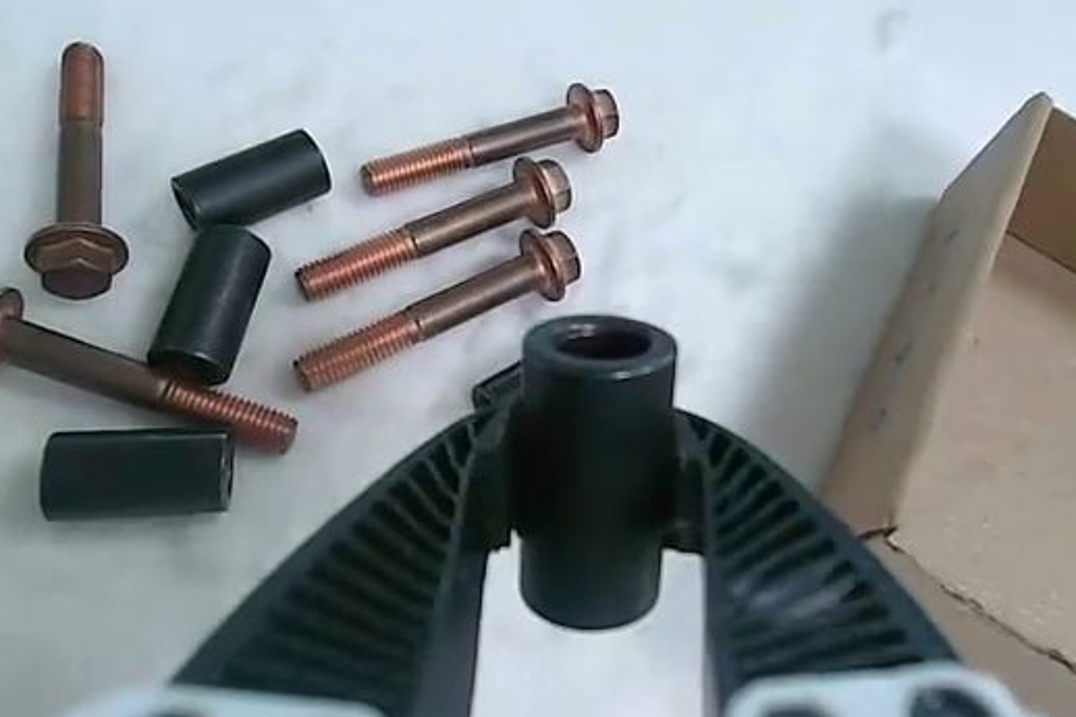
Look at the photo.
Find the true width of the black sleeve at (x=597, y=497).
about 2.3cm
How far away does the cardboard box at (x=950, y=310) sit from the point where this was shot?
about 24.3cm
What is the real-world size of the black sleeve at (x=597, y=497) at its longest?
about 4.3cm
